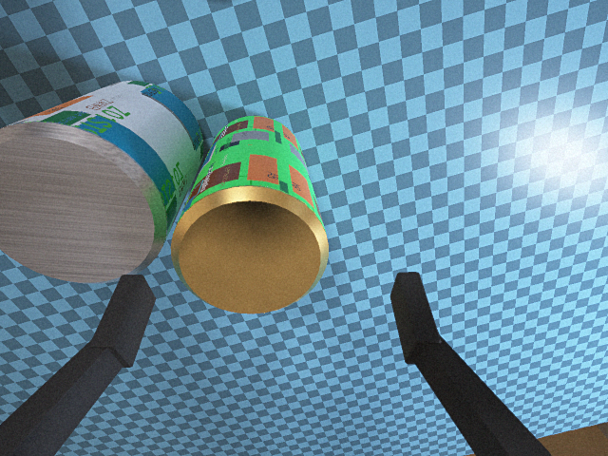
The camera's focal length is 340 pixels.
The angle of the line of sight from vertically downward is 32°.
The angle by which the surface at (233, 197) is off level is 44°.
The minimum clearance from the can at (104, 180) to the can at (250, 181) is 0.4 cm.
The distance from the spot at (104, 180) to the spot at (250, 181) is 5.5 cm.
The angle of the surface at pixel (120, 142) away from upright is 0°.
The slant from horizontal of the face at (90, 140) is 46°.
